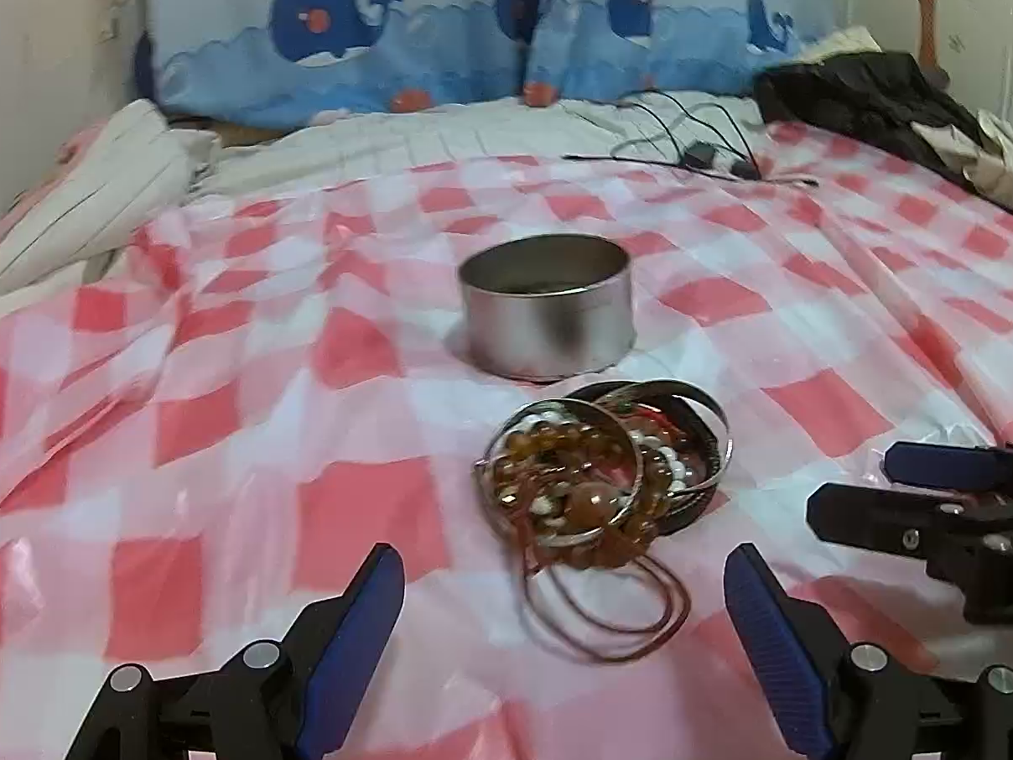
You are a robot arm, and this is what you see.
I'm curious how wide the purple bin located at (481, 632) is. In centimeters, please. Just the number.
not in view

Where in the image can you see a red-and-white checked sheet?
(230, 476)

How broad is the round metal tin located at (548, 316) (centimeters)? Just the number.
9.0

